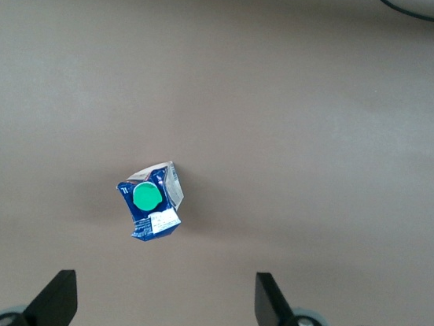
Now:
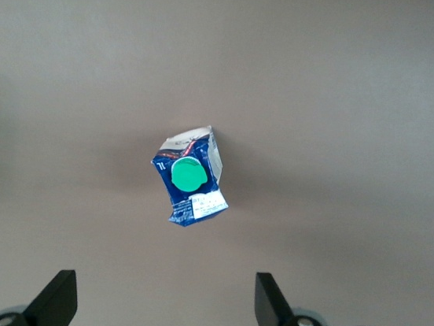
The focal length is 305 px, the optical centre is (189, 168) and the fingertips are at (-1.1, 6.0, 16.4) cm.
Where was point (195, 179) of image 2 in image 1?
[152, 200]
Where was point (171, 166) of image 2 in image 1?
[133, 190]
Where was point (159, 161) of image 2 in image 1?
[123, 186]
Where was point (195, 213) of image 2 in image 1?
[153, 229]
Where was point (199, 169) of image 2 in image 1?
[155, 191]
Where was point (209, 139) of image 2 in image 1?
[169, 171]
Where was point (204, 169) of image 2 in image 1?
[159, 191]
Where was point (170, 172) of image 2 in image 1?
[132, 195]
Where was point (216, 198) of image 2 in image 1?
[170, 215]
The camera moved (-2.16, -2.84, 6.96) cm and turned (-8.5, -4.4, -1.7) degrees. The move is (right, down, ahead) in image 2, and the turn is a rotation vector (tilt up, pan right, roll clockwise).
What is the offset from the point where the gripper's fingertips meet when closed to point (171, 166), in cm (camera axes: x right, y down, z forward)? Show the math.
Same point in image 1: (133, 190)
Lens distortion: small
Corrected for the turn = (133, 190) rotated by (8.5, 4.4, 1.7) degrees = (157, 143)
Shift in y = 143 - 166 = -23 px
Pixels from centre = 143 - 168 = -25 px
Depth = (focal length · move down - pixels from centre · move ahead) / shift = (305 · (-2.84) - (-25) · 6.96) / (-23) = (-866.2 - (-174)) / (-23) = -692.2 / (-23) = 30.1 cm
Right of the camera = (x - centre x) · depth / focal length = (171 - 189) · 30.1 / 305 = -1.8 cm
Down from the camera = (y - centre y) · depth / focal length = (166 - 168) · 30.1 / 305 = -0.2 cm
From the fingertips = (right, down, depth) - fingertips = (-1.8, -0.2, 30.1) - (-1.1, 6.0, 16.4) = (-0.7, -6.2, 13.7) cm
Between the fingers? no
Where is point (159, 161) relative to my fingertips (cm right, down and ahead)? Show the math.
Same point in image 1: (123, 186)
Lens distortion: small
Corrected for the turn = (123, 186) rotated by (8.5, 4.4, 1.7) degrees = (147, 139)
Shift in y = 139 - 161 = -22 px
Pixels from centre = 139 - 168 = -29 px
Depth = (focal length · move down - pixels from centre · move ahead) / shift = (305 · (-2.84) - (-29) · 6.96) / (-22) = (-866.2 - (-201.84)) / (-22) = -664.36 / (-22) = 30.2 cm
Right of the camera = (x - centre x) · depth / focal length = (159 - 189) · 30.2 / 305 = -3.0 cm
Down from the camera = (y - centre y) · depth / focal length = (161 - 168) · 30.2 / 305 = -0.7 cm
From the fingertips = (right, down, depth) - fingertips = (-3.0, -0.7, 30.2) - (-1.1, 6.0, 16.4) = (-1.9, -6.7, 13.8) cm
Between the fingers? no
